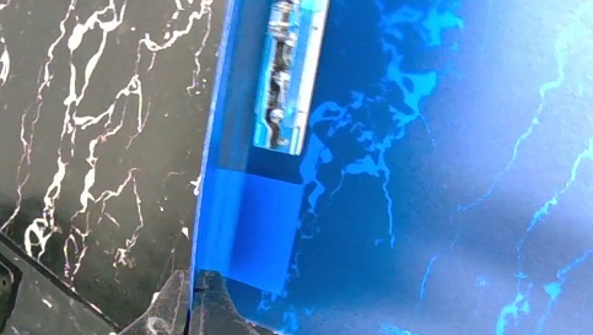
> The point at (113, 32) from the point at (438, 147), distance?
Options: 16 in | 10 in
10 in
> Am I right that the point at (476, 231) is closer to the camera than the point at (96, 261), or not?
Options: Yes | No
Yes
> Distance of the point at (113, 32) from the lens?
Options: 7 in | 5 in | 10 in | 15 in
15 in
